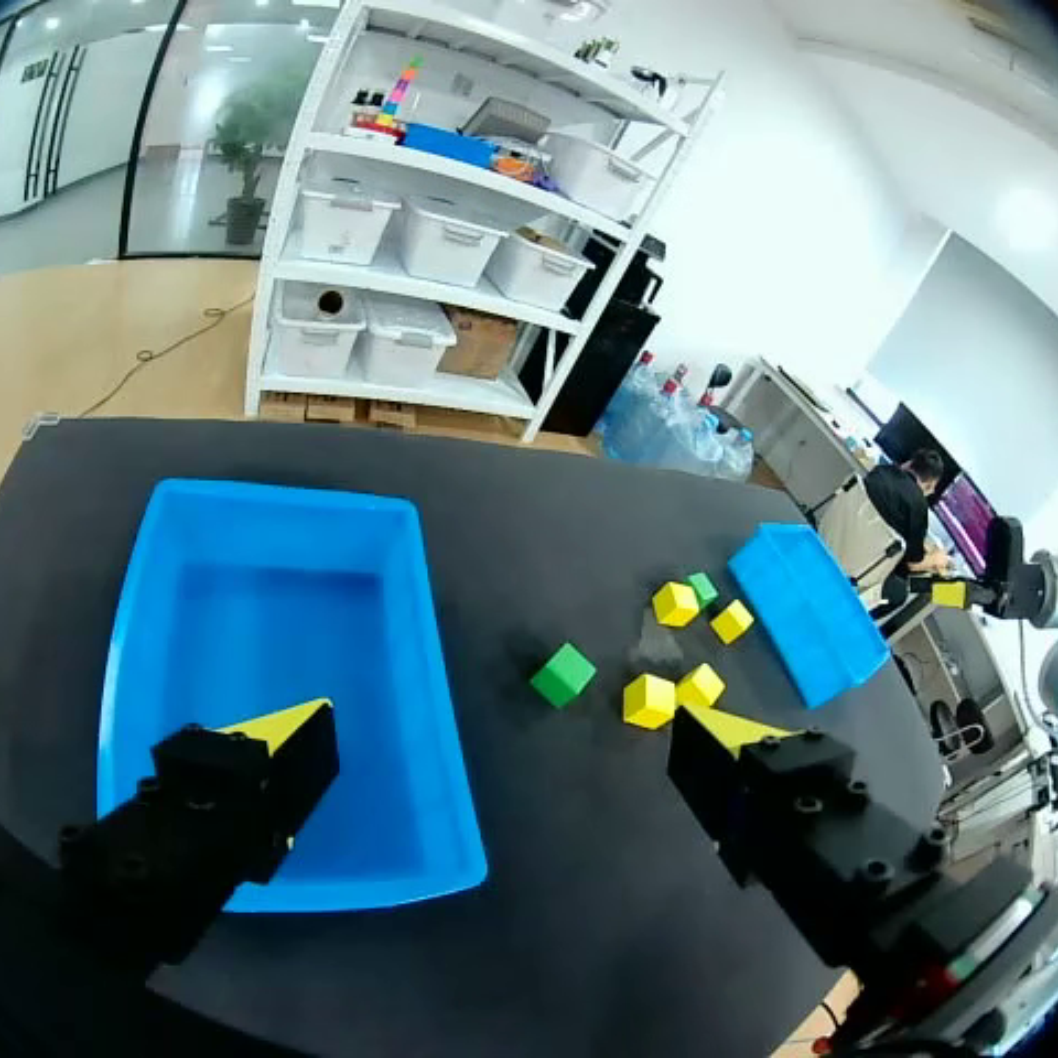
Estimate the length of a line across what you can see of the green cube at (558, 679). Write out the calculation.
Actual size ≈ 3.9 cm
Endpoints: (543, 695), (582, 657)
Size in the image = √((582 − 543)² + (695 − 657)²) = 54 px
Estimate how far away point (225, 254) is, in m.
1.984
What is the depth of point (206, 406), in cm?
129.0
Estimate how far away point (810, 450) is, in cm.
249.1
